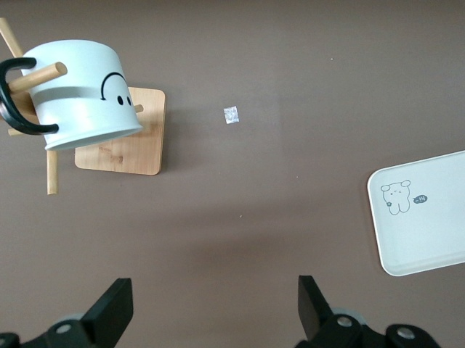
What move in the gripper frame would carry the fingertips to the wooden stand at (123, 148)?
Left 20.2 centimetres, up 8.5 centimetres, forward 37.5 centimetres.
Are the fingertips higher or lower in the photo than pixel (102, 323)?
Higher.
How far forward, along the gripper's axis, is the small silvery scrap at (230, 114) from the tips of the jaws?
38.8 centimetres.
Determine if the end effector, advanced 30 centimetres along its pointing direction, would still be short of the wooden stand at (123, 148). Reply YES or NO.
YES.
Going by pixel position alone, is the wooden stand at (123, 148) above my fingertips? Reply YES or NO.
YES.
